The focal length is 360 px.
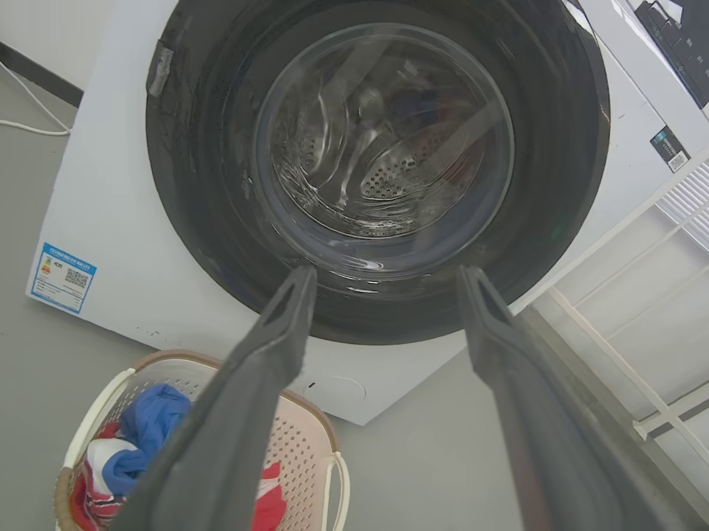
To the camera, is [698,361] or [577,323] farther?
[577,323]

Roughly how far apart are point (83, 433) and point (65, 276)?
0.870 ft

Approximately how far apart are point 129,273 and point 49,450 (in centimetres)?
23.6

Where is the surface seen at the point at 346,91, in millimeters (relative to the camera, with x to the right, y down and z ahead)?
(-10, -199, 410)

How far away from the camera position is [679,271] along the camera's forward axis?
150.8 cm

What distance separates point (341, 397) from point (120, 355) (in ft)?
1.207

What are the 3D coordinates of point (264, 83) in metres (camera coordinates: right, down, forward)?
(-0.095, -0.192, 0.384)

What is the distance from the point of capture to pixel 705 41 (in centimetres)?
34.1

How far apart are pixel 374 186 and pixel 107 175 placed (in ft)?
1.041

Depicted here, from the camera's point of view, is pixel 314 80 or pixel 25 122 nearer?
pixel 314 80

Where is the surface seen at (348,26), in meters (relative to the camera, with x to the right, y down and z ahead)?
(-0.007, -0.237, 0.350)

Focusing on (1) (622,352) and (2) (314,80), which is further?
(1) (622,352)

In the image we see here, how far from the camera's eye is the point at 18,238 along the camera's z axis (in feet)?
2.096

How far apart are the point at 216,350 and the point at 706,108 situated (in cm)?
75.9

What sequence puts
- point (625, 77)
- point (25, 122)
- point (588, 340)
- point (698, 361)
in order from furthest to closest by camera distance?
point (588, 340)
point (698, 361)
point (25, 122)
point (625, 77)

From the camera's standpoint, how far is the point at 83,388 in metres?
0.540

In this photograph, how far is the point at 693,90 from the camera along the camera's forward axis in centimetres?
36.5

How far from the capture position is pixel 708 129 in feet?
1.270

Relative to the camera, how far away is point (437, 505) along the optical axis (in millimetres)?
749

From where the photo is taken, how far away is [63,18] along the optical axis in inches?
33.23

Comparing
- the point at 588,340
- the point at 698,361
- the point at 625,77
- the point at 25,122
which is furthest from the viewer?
the point at 588,340

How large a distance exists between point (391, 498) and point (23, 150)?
1.021 metres

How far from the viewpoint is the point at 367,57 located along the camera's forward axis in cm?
37.8
